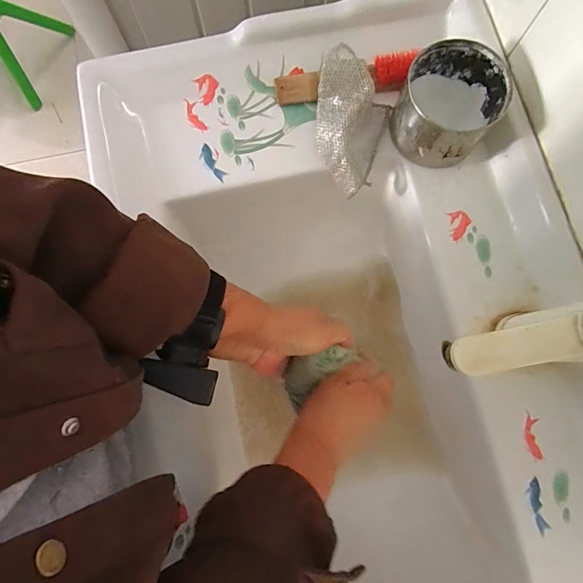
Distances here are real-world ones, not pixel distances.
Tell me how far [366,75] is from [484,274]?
0.245m

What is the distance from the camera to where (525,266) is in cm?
40.3

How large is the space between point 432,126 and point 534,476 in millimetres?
358

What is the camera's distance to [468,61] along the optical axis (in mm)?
394

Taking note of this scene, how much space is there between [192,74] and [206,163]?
0.110m

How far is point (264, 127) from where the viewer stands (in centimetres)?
43.6

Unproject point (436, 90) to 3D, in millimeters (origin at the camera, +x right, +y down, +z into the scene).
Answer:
(165, -229, 428)

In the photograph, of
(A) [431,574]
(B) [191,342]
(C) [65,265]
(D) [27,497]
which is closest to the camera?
(D) [27,497]

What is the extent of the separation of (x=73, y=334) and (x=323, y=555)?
0.210m

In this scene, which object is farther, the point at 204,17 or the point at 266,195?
the point at 204,17

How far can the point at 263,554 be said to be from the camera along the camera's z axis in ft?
0.792

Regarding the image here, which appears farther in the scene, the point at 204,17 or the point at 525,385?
the point at 204,17

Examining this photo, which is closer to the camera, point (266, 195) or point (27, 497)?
point (27, 497)

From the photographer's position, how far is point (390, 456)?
0.476 m

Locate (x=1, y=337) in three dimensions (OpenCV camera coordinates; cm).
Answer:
(-13.6, 2.2, 17.6)

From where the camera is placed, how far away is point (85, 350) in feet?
0.719

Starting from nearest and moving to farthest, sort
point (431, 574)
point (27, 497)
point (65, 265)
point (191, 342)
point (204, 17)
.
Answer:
1. point (27, 497)
2. point (65, 265)
3. point (191, 342)
4. point (431, 574)
5. point (204, 17)

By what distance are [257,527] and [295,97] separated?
43.0 centimetres

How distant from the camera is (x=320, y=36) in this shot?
436 mm

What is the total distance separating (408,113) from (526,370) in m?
0.295

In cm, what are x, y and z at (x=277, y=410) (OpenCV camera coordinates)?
(-1.9, 15.6, 48.8)

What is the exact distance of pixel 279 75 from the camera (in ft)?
1.467

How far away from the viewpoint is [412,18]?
438mm
